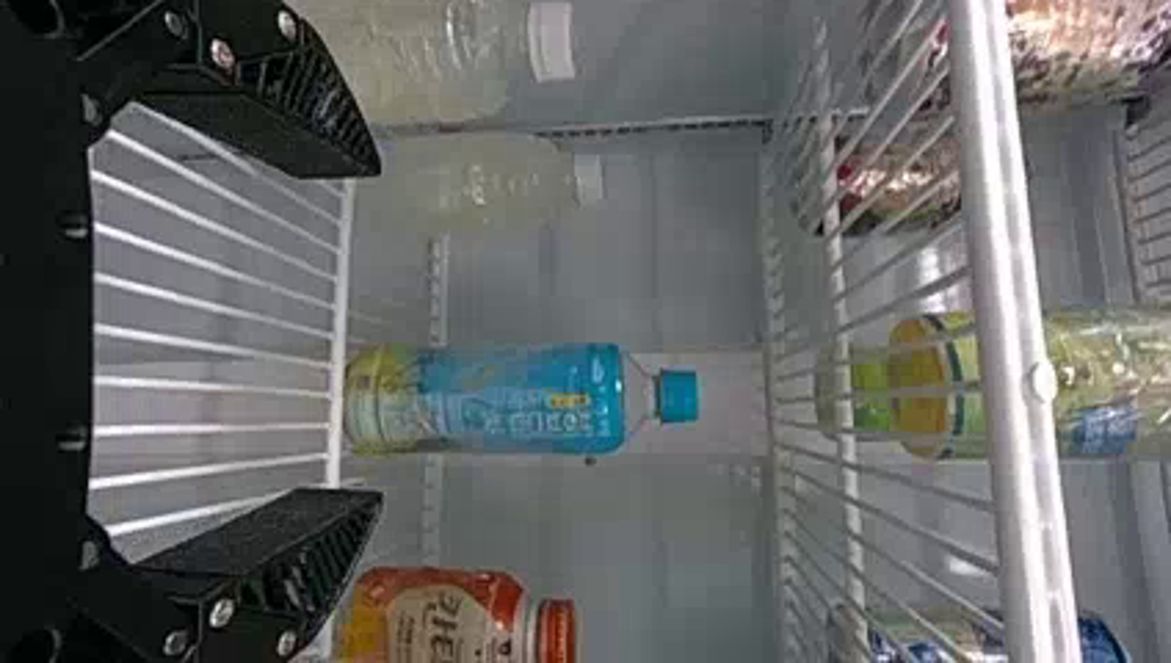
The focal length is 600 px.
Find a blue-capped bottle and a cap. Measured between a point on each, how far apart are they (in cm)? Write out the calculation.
Blue-capped bottle: at (550, 399), depth ≈ 32.5 cm
Cap: at (678, 379), depth ≈ 34.3 cm
Gap in the image plane ≈ 7.2 cm
Depth gap = 34.3 − 32.5 = 1.8 cm
Straight-line distance = √(gap in the image plane² + depth gap²) = √(7.2² + 1.8²) = 7.4 cm
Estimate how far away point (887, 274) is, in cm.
50.3
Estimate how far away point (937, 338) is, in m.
0.20
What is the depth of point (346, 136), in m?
0.16
